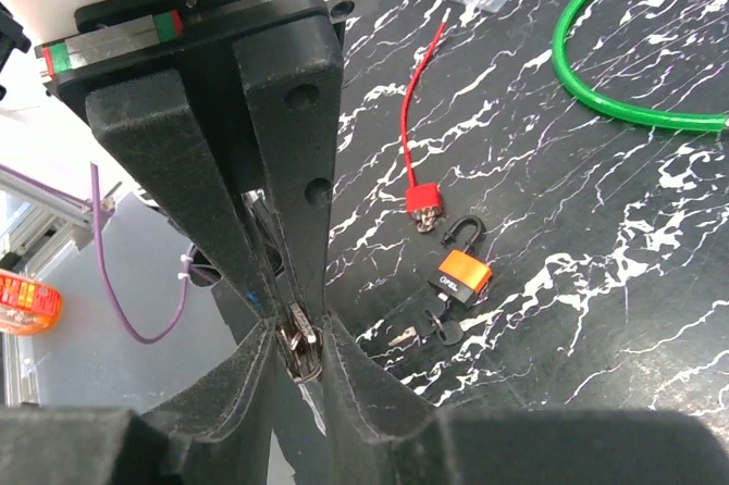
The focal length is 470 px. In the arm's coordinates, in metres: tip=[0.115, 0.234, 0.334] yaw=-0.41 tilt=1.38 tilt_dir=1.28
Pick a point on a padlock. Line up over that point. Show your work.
Padlock: at (461, 276)
Going straight down, the gripper lands at: (295, 329)
Error right in the image ≈ -0.002 m
Error up in the image ≈ 0.134 m
Image right, in the arm's axes = (cos(yaw), sin(yaw)) = (cos(-0.41), sin(-0.41)) = (0.917, -0.399)
Image up, in the arm's axes = (-sin(yaw), cos(yaw)) = (0.399, 0.917)
Move = error right × image right + error up × image up = -0.002 × (0.917, -0.399) + 0.134 × (0.399, 0.917) = (0.052, 0.124) m
Goal = tip + move = (0.115, 0.234) + (0.052, 0.124) = (0.167, 0.358) m
Length of the move = √(0.052² + 0.124²) = 0.134 m
Lined up already (within 0.02 m)? 0.134 ≥ 0.02, so no
